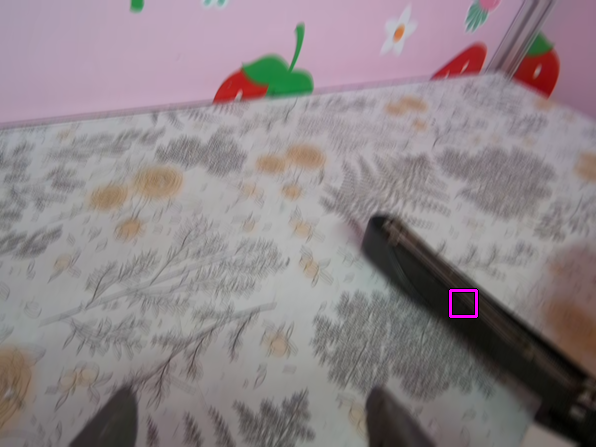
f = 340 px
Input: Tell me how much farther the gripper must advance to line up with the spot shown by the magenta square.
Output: 0.096 meters
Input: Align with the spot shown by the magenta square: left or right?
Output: right
